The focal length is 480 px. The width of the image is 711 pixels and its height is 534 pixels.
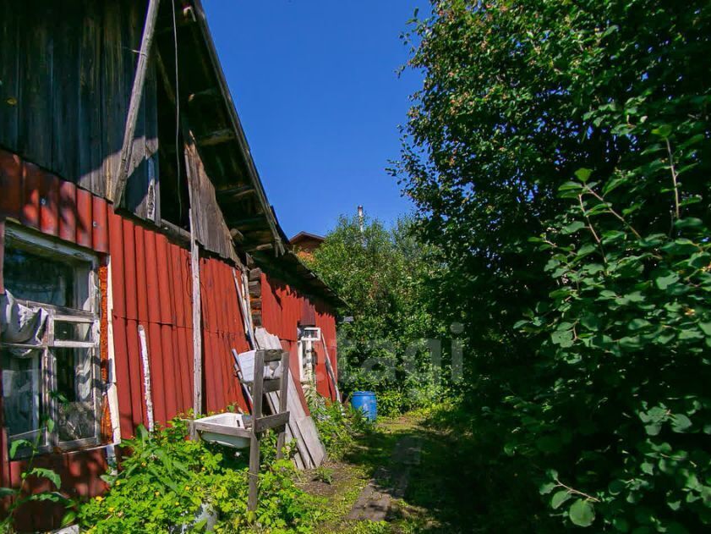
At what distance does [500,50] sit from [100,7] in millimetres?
3578

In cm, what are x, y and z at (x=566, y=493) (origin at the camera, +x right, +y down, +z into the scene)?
(92, 98, 202)

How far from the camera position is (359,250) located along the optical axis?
17.1 m

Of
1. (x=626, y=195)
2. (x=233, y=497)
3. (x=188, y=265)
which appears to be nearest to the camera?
(x=626, y=195)

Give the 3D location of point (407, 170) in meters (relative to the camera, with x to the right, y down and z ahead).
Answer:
(0.64, -1.15, 5.68)

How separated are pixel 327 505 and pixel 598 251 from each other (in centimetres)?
447

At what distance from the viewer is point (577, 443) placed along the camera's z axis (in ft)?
8.11

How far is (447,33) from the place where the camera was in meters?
4.75

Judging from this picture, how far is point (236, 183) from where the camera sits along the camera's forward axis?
6480 mm

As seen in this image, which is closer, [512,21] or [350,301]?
[512,21]

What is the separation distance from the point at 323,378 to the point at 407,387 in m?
3.38

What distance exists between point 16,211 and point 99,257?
817 mm

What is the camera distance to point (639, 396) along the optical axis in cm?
195

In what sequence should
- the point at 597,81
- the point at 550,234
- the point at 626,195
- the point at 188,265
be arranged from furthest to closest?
the point at 188,265
the point at 550,234
the point at 597,81
the point at 626,195

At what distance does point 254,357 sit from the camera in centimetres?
476

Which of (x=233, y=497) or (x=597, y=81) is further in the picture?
(x=233, y=497)

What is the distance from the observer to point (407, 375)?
1408 cm

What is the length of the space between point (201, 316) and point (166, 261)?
2.73 feet

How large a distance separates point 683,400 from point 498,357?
2.35m

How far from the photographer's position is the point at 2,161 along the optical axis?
3.03 m

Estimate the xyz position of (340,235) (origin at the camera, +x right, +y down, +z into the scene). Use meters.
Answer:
(-0.54, -1.17, 18.02)

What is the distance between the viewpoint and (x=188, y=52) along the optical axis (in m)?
5.36
